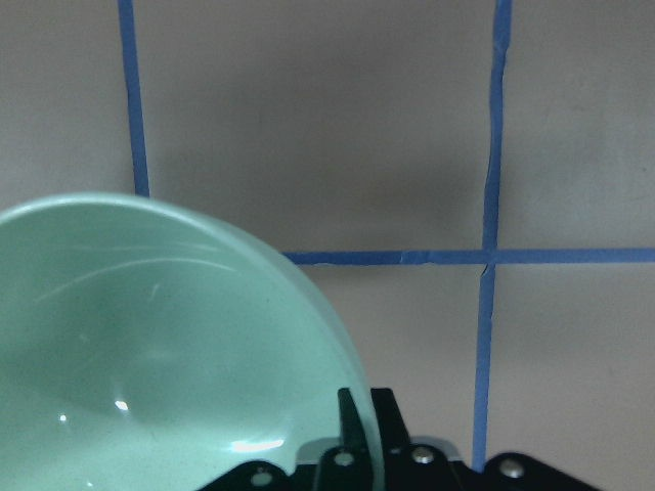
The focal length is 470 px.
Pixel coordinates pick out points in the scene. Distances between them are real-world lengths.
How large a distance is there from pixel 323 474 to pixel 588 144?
11.41 inches

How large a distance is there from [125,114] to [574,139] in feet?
0.978

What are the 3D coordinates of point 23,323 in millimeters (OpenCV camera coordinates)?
(-107, 27, 164)

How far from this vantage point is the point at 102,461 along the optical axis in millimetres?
177

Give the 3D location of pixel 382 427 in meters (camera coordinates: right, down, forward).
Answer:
(0.014, 0.050, 0.131)

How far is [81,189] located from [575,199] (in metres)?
0.336

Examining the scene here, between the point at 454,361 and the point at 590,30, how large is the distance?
0.235 meters

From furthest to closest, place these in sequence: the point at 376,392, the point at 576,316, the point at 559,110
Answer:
the point at 576,316, the point at 559,110, the point at 376,392

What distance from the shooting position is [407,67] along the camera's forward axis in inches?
12.11

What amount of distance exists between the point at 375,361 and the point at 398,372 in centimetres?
1.9

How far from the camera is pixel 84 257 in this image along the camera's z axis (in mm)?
163

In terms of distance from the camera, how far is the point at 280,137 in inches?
12.58

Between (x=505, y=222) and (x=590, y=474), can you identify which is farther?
(x=590, y=474)

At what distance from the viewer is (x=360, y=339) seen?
1.117ft

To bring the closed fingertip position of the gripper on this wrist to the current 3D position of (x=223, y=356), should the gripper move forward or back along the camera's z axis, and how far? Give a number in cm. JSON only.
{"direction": "forward", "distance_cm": 2.0}

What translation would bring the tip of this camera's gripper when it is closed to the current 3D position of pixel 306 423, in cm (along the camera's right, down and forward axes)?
(-2.1, 0.7, 1.3)

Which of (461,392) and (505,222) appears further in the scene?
(461,392)

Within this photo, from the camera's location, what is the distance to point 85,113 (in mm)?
319

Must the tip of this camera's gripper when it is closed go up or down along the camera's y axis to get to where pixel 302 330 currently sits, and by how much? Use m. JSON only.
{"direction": "up", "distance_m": 0.027}

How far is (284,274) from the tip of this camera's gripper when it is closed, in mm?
57

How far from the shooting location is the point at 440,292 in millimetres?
331

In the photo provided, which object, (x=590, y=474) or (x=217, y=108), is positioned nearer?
(x=217, y=108)

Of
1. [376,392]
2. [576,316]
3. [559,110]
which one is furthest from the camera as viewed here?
[576,316]

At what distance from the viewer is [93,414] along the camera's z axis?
179mm

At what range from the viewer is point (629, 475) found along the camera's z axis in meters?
0.346

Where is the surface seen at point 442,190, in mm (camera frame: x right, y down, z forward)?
(76, -38, 320)

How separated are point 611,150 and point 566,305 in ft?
0.351
